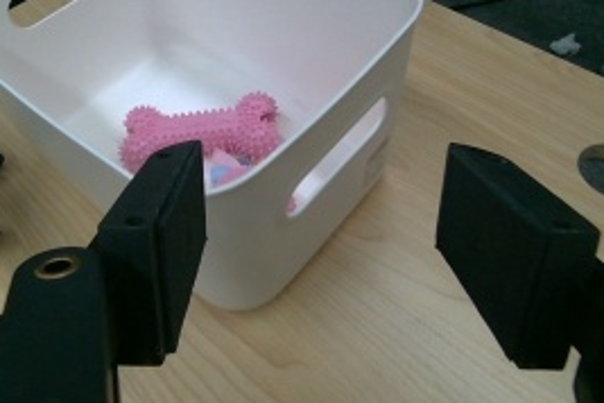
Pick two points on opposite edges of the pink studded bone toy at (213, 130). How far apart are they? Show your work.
Real size ≈ 10.6 cm
Opposite edges: (128, 137), (275, 126)
Size in the image = √((275 − 128)² + (137 − 126)²) = 147 px
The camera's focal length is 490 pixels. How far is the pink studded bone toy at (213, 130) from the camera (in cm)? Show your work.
Depth = focal length × real size / size in the image = 490 × 10.6 / 147 = 35.3 cm
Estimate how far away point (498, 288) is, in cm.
8.0
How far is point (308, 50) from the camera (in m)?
0.351
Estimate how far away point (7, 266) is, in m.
0.340
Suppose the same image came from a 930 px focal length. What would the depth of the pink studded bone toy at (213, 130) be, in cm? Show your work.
Depth = focal length × real size / size in the image = 930 × 10.6 / 147 = 67.1 cm
